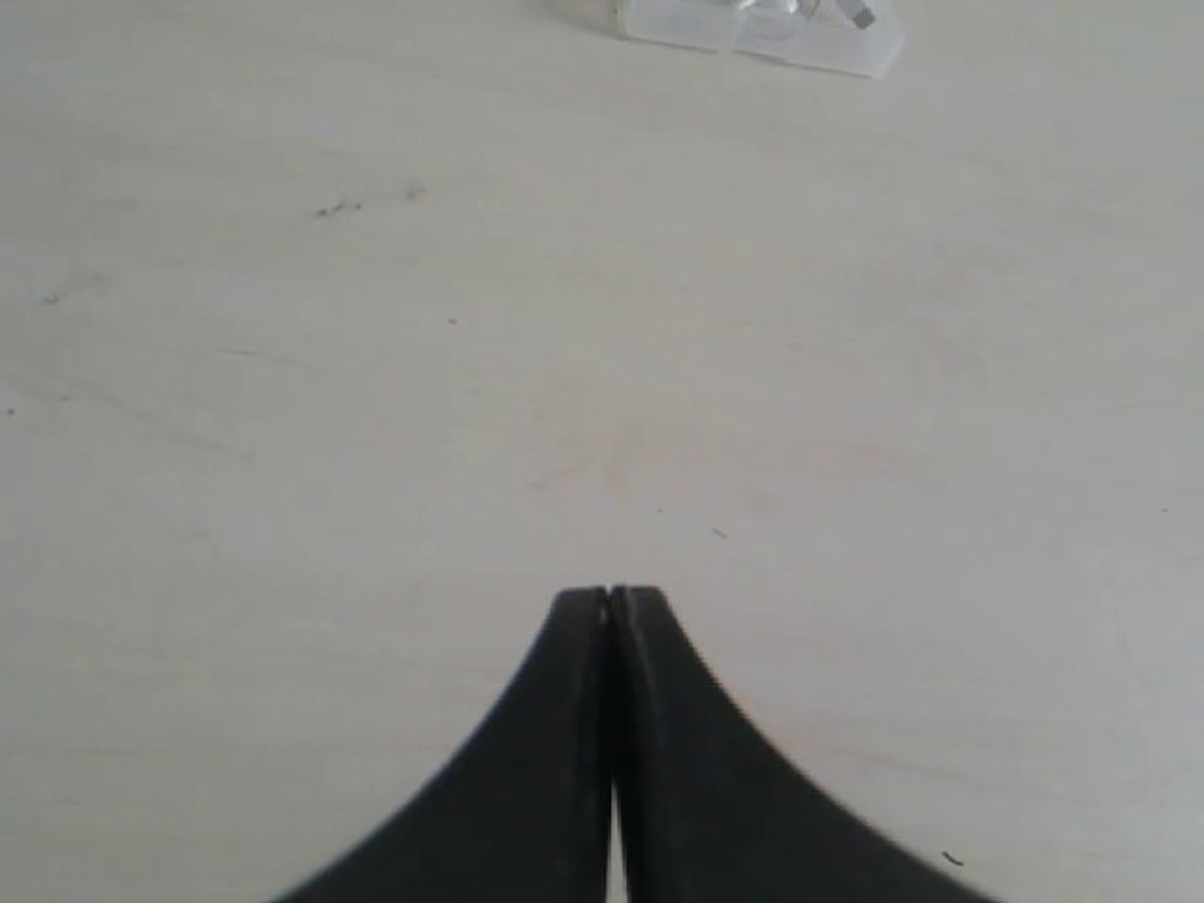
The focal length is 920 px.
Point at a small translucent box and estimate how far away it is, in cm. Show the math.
Position in the image: (841, 36)
Opposite edges: (636, 38), (903, 38)
Size in the image = 903 - 636 = 267 px
True size ≈ 11.2 cm
Distance = focal length × true size / size in the image = 920 × 11.2 / 267 = 38.6 cm
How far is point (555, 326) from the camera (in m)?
0.276
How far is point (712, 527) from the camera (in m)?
0.252
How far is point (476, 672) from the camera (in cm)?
21.8
